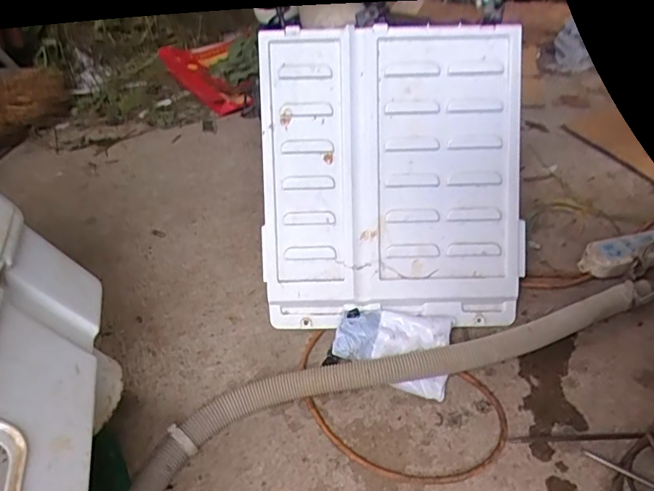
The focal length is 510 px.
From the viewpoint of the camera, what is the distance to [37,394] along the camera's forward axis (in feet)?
1.167

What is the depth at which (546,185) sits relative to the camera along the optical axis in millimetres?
930

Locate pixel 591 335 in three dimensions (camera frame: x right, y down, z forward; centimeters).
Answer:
(36.1, 12.2, 69.2)

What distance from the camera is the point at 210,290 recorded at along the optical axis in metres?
0.816

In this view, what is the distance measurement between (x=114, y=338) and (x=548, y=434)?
0.601 meters

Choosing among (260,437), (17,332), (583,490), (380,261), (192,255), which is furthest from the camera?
(192,255)

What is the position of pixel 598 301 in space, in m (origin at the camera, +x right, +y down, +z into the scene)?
(0.373, 0.077, 0.698)

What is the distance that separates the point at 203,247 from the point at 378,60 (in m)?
0.438

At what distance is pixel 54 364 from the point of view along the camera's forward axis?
389 mm

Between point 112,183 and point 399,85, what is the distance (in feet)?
2.147

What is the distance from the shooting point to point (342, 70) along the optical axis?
692 millimetres

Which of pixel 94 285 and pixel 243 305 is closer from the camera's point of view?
pixel 94 285

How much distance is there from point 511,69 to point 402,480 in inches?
21.17

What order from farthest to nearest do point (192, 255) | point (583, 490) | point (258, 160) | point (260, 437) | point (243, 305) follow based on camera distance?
point (258, 160) > point (192, 255) > point (243, 305) > point (260, 437) > point (583, 490)

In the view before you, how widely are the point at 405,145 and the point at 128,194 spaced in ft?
1.889

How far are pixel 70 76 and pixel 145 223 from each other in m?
0.441

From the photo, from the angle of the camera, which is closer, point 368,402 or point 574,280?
point 368,402

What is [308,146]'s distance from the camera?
699 mm

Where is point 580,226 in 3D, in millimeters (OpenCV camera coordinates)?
(423, -32, 846)

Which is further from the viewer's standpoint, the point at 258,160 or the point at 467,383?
the point at 258,160

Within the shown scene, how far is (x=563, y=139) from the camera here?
102.5cm

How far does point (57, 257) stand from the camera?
462 mm

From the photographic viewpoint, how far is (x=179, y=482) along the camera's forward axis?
59.1 centimetres
